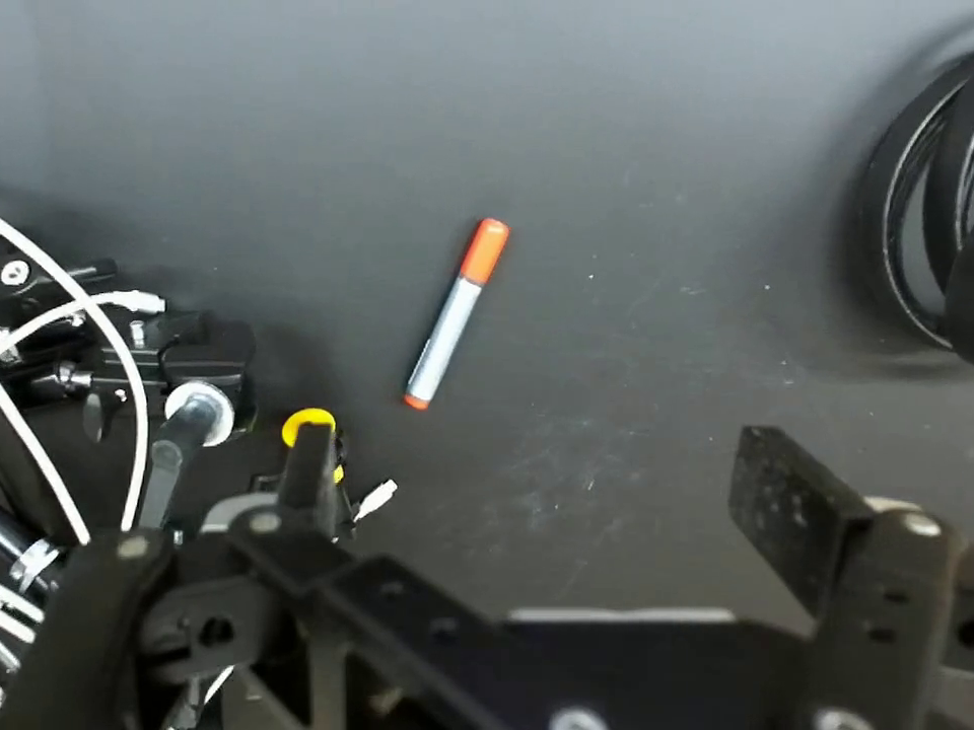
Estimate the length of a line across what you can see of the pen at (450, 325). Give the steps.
Real size ~ 13.5 cm
Edge pixels: (414, 408), (498, 220)
Size in pixels = sqrt((498 - 414)**2 + (408 - 220)**2) = 206 px
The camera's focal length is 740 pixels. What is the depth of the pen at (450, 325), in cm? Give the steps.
Distance = focal length * real size / size in pixels = 740 * 13.5 / 206 = 48.5 cm
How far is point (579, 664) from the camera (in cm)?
8.8
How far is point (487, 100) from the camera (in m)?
0.43
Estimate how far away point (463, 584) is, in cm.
57.6
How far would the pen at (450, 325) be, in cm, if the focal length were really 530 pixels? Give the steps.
Distance = focal length * real size / size in pixels = 530 * 13.5 / 206 = 34.7 cm
